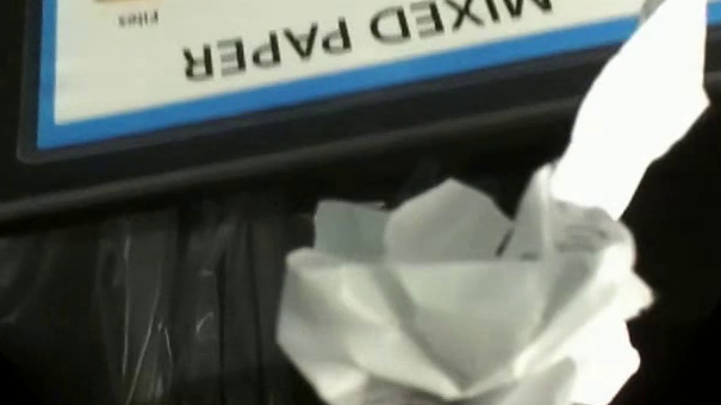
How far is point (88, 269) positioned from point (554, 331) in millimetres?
349

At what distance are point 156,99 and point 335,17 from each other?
8.0 centimetres

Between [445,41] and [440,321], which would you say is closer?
[440,321]

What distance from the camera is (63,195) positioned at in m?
0.32

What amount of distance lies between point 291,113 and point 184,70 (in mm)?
51

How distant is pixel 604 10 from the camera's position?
0.35 metres

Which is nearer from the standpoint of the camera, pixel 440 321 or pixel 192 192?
pixel 440 321

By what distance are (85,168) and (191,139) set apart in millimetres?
42

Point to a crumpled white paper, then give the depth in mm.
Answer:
(446, 318), 142 mm

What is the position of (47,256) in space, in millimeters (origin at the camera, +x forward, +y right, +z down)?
(409, -151, 26)

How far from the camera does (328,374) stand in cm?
14.6

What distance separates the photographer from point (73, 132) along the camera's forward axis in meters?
0.34

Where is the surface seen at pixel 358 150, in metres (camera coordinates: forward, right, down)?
(0.327, -0.001, -0.019)

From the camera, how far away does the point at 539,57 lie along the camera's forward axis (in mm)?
342

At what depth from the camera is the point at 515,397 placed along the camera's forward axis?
0.14 metres

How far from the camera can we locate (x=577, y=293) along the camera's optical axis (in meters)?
0.14

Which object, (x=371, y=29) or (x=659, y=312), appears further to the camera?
(x=659, y=312)

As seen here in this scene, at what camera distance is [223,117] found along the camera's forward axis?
0.34 m
